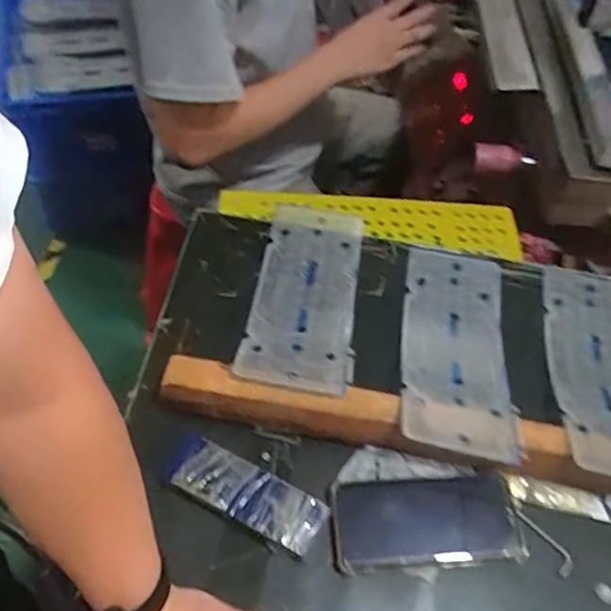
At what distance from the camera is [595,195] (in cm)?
74.5

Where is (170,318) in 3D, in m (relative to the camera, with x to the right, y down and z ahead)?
(-0.146, 0.014, 0.644)

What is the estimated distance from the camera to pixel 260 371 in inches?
22.10

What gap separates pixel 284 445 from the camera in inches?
21.92

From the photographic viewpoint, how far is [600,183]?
2.352 feet

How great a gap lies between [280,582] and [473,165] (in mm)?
671

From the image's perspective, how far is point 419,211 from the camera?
772 millimetres

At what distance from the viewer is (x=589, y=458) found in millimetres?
522

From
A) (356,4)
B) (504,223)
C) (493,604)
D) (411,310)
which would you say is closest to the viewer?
(493,604)

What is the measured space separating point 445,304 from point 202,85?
0.38 meters

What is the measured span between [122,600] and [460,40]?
1064 mm

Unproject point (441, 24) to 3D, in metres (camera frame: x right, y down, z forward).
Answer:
(0.282, -0.580, 1.237)

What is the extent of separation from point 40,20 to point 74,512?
1566 mm

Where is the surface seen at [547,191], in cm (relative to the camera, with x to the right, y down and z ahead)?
(31.5, -14.8, 77.9)

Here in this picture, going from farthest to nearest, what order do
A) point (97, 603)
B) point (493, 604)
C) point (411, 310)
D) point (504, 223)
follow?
point (504, 223)
point (411, 310)
point (493, 604)
point (97, 603)

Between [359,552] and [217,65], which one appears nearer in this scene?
[359,552]

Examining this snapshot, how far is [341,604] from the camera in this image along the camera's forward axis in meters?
0.48

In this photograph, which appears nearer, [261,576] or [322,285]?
[261,576]

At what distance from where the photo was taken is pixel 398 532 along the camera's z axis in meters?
0.51

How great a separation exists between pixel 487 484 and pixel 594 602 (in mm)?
122

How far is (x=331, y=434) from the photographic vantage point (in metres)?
0.55

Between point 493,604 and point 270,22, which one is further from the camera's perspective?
point 270,22

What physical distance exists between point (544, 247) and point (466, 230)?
0.16 meters
